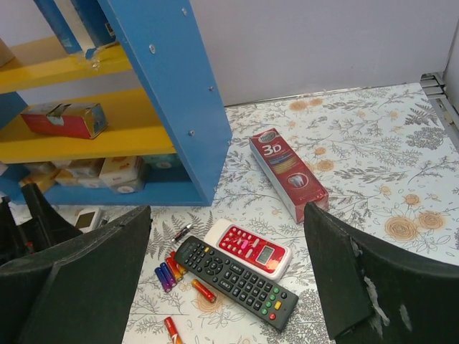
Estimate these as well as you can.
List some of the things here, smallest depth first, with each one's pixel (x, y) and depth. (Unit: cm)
1. blue box: [79, 26], 34.8 cm
2. black remote control: [270, 302], 34.9 cm
3. orange battery: [211, 297], 38.0 cm
4. red and white remote: [271, 259], 38.7 cm
5. blue and yellow shelf: [178, 108], 39.7 cm
6. purple battery: [170, 278], 41.3 cm
7. purple battery: [161, 277], 42.0 cm
8. red toothpaste box: [296, 185], 43.0 cm
9. orange battery: [171, 264], 43.1 cm
10. red cardboard box: [83, 120], 46.3 cm
11. small beige box: [115, 170], 53.5 cm
12. small beige box: [87, 168], 56.8 cm
13. small beige box: [86, 182], 59.3 cm
14. small beige box: [64, 178], 61.8 cm
15. small beige box: [62, 164], 62.5 cm
16. small beige box: [38, 167], 63.0 cm

